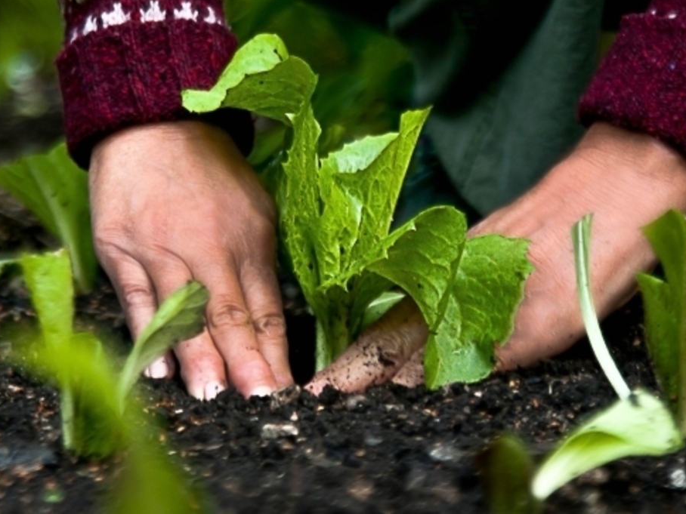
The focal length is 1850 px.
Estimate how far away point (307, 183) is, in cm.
87.7
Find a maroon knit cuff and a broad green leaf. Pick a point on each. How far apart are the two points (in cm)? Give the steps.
Maroon knit cuff: pixel (142, 79), depth ≈ 96.8 cm
Broad green leaf: pixel (678, 300), depth ≈ 76.9 cm
Gap across the image ≈ 26.5 cm
Depth gap = 96.8 - 76.9 = 19.9 cm
Total distance = √(gap across the image² + depth gap²) = √(26.5² + 19.9²) = 33.1 cm
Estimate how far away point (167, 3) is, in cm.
98.4
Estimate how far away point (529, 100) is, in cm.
113.8
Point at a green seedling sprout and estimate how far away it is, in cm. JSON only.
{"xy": [362, 223], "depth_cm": 86.5}
